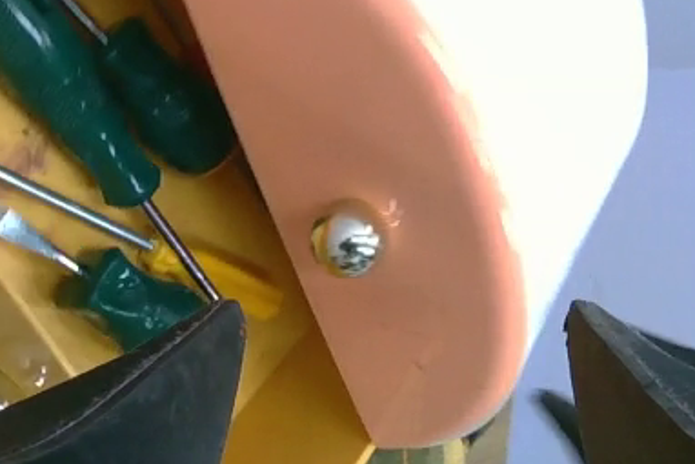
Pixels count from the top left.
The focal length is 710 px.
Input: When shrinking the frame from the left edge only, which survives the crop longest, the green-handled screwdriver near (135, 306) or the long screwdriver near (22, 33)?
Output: The green-handled screwdriver.
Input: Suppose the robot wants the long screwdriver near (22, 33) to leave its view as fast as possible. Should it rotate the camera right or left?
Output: Right.
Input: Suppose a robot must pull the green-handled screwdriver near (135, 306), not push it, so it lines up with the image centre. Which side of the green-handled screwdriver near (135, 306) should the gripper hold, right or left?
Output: Right.
